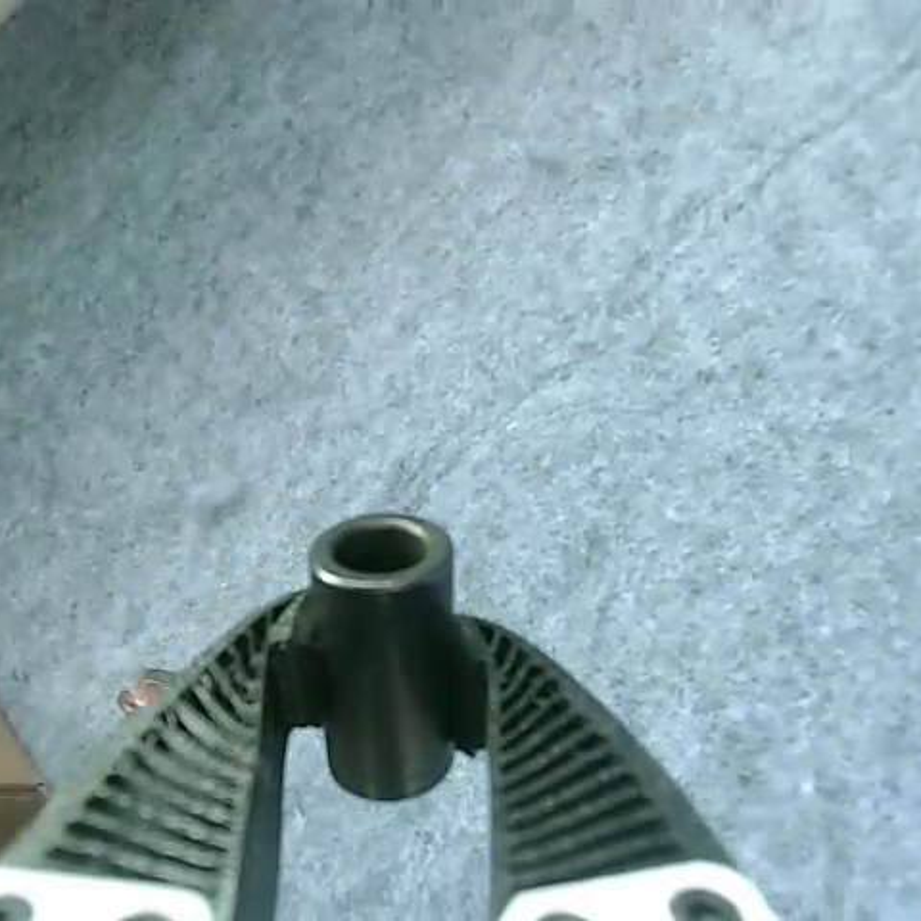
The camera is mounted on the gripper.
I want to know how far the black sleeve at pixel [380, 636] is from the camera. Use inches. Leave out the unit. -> 4.2
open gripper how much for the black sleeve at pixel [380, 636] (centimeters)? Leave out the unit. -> 2.4
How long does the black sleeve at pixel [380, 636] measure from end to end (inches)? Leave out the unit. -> 1.5
